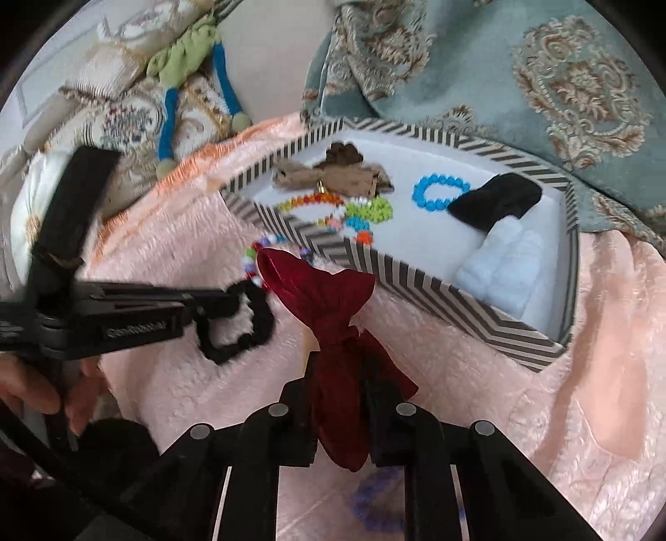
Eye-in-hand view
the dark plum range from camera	Can't see any dark plum
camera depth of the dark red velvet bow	0.127 meters
